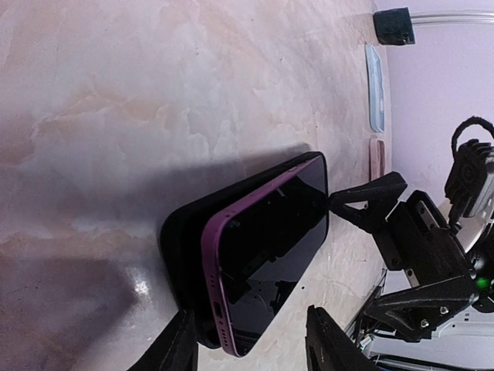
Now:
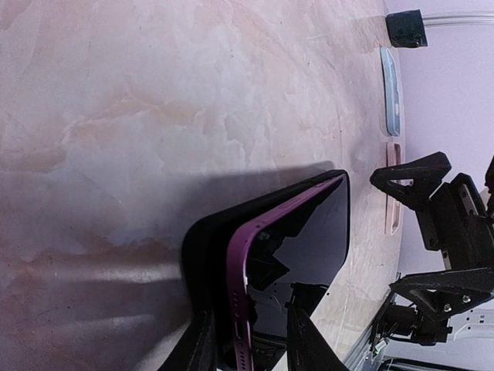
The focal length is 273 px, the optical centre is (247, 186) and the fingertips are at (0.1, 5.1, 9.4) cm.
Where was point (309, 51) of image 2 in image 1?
[282, 47]
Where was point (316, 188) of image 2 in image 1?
[288, 172]
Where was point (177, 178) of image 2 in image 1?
[139, 170]
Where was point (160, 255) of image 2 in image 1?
[123, 242]
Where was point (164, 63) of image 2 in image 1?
[127, 62]
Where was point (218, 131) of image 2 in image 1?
[180, 125]
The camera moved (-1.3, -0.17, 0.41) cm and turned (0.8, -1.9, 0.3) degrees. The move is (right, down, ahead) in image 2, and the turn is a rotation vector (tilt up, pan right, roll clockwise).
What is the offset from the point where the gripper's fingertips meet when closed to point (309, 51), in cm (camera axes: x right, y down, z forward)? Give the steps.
In image 1: (282, 47)
Lens distortion: too large to triangulate
Depth by eye ~ 17.3 cm
Right of the camera ~ 4.3 cm
Down from the camera ~ -9.5 cm
Offset = (right, down, depth) - fingertips = (4.3, -9.5, 17.3) - (0.1, 5.1, 9.4) = (4.2, -14.6, 7.9) cm
Would the fingertips close on that exact spot? no
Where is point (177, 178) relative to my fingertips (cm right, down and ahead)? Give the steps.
In image 1: (139, 170)
Lens distortion: too large to triangulate
Depth by eye ~ 9.6 cm
Right of the camera = (x - centre x) * depth / focal length = (177 - 247) * 9.6 / 273 = -2.5 cm
Down from the camera = (y - centre y) * depth / focal length = (178 - 186) * 9.6 / 273 = -0.3 cm
Offset = (right, down, depth) - fingertips = (-2.5, -0.3, 9.6) - (0.1, 5.1, 9.4) = (-2.6, -5.4, 0.2) cm
Would the fingertips close on that exact spot? no
